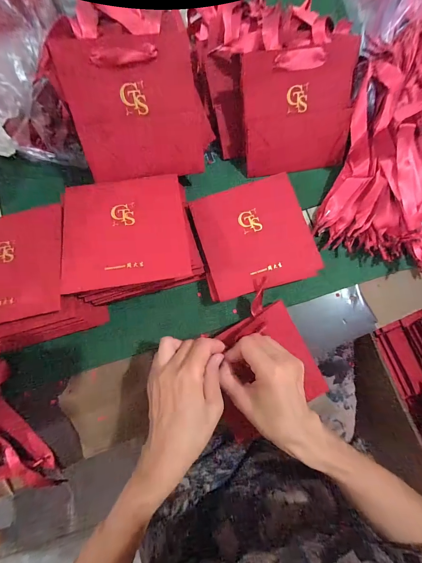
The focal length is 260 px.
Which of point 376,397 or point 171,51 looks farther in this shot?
point 376,397

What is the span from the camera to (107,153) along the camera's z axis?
30.5 centimetres

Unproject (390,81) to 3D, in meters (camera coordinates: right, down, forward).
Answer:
(0.232, -0.259, 0.338)

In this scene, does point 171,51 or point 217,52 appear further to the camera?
point 217,52

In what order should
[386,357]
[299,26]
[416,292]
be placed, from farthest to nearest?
[386,357] → [416,292] → [299,26]

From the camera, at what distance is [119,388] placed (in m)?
0.350

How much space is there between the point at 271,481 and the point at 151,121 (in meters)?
0.523

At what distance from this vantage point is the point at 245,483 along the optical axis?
15.75 inches

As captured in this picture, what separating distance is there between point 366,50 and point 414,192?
228 mm

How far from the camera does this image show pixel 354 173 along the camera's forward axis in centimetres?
36.8

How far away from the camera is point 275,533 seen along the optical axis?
1.102 feet

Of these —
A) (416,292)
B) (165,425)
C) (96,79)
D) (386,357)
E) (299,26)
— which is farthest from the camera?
(386,357)

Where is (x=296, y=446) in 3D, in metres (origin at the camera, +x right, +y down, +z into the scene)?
(0.087, 0.167, 0.264)

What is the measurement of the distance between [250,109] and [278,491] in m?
0.535

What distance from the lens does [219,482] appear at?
1.273 ft

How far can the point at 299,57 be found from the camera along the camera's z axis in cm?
31.7

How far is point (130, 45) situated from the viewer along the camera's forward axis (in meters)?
0.273

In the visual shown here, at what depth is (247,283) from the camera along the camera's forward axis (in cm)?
33.2

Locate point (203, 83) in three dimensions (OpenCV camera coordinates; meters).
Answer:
(-0.011, -0.278, 0.367)

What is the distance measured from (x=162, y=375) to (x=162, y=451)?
6.6 cm

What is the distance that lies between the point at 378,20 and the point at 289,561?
0.734 meters

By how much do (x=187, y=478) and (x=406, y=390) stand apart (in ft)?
1.652

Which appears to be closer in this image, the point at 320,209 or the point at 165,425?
the point at 165,425
